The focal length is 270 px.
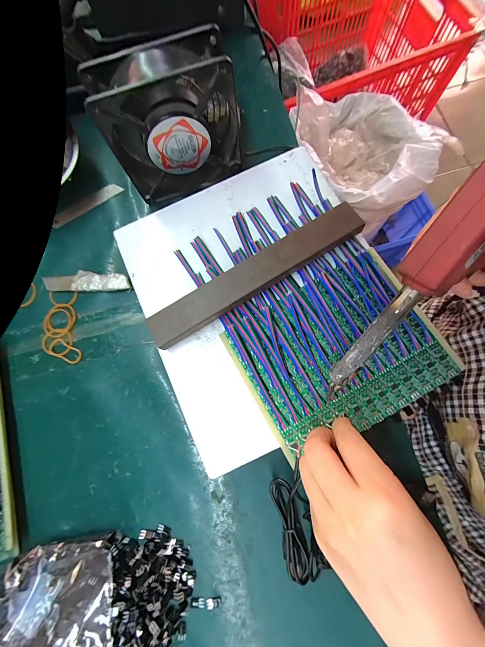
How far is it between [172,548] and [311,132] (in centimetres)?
82.3

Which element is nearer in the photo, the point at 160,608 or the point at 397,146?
the point at 160,608

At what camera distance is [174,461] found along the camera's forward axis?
25.8cm

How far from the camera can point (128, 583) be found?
0.764 feet

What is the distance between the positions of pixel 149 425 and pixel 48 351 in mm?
136

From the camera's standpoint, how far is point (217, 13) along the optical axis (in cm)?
33.4

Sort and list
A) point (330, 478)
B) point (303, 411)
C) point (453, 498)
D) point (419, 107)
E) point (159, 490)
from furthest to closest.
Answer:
point (419, 107), point (453, 498), point (159, 490), point (303, 411), point (330, 478)

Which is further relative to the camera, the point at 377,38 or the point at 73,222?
the point at 377,38

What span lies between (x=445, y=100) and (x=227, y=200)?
64.57 inches

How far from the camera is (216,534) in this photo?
0.243 m

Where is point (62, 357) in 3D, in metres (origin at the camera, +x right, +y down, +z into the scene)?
(-0.192, 0.036, 0.284)

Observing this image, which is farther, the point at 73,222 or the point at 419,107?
the point at 419,107

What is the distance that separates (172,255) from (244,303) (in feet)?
0.288

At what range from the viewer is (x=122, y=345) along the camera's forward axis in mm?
284

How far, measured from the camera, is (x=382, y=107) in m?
0.734

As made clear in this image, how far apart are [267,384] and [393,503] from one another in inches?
4.62

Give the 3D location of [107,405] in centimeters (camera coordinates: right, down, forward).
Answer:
(-13.8, 8.4, 27.3)

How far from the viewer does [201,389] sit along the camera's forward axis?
0.781ft

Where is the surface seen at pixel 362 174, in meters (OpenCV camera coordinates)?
(0.325, -0.402, 0.722)

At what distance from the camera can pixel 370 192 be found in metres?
0.614

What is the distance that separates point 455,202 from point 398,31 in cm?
147.3

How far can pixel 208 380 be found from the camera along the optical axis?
239mm

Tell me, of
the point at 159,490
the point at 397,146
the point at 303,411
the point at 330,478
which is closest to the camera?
the point at 330,478
